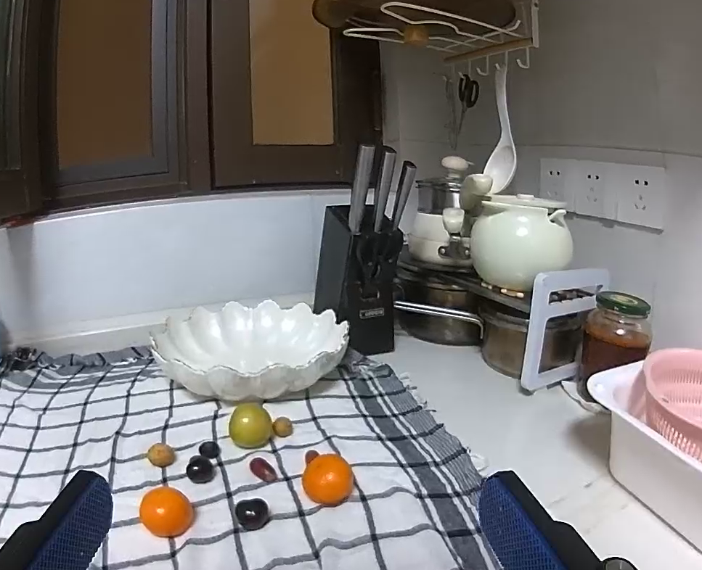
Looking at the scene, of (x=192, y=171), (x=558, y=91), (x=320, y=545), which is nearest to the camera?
(x=320, y=545)

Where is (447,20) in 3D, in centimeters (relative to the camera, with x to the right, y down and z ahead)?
(15.6, -40.3, 58.4)

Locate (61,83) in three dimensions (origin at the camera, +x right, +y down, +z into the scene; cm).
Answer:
(-55.6, -42.8, 69.3)

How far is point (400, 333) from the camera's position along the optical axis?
31.81 inches

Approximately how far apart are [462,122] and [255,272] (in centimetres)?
47.5

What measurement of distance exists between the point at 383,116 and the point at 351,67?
0.127m

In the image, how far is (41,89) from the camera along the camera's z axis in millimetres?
667

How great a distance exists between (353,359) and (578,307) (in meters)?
0.346

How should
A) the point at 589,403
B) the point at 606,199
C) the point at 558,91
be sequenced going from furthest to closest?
the point at 558,91
the point at 606,199
the point at 589,403

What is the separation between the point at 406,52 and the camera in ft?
2.699

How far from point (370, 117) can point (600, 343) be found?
63.5 centimetres

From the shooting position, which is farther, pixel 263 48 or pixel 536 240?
pixel 263 48

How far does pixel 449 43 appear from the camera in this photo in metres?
0.687

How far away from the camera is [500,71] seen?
647mm

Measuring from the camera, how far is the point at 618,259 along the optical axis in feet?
2.009

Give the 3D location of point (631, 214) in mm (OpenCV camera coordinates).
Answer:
(428, -119, 580)

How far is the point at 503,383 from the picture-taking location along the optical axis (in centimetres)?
61.6

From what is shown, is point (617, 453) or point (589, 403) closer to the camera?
point (617, 453)

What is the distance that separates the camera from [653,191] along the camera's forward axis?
1.766 ft

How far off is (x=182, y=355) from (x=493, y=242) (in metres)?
0.481

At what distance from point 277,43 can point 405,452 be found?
781 mm

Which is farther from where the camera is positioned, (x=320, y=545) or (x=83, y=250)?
(x=83, y=250)

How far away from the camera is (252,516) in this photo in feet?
1.065
